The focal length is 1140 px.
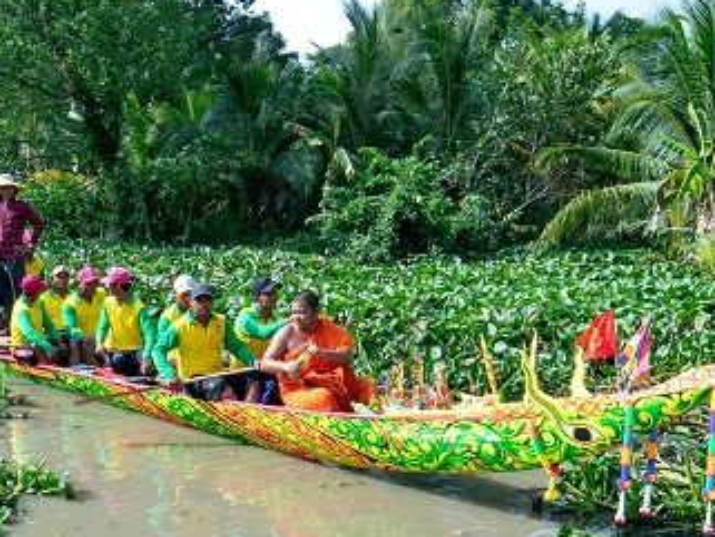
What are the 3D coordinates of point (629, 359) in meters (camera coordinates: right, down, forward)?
(1.49, 0.50, 6.46)

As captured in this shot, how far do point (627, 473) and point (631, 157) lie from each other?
41.9 ft

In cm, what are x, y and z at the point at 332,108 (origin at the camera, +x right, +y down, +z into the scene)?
(-48, -315, 2239)

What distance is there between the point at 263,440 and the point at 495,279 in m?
5.67

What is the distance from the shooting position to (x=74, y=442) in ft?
30.6

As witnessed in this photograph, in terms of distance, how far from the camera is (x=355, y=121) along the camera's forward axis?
22.6m

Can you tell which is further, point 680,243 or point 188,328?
point 680,243

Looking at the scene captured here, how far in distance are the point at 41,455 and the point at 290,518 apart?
255 cm

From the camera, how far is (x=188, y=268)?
591 inches

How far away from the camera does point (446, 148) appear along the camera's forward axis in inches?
875

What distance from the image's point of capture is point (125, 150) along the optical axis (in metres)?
22.4

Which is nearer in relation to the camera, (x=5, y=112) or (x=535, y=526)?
(x=535, y=526)

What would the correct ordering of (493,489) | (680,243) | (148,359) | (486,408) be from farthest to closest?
1. (680,243)
2. (148,359)
3. (493,489)
4. (486,408)

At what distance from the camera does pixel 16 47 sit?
18.9 m

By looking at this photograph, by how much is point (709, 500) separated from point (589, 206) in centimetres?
1257

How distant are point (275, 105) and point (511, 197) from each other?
16.2 feet

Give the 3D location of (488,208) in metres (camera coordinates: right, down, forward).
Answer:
(2.40, -1.11, 21.24)

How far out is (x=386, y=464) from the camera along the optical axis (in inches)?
292

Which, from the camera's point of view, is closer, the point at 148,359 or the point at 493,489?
the point at 493,489

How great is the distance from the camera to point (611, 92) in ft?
66.6

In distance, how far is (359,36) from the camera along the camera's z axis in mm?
22618

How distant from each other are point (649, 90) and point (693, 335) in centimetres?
931

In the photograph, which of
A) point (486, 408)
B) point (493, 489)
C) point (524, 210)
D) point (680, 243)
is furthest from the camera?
point (524, 210)
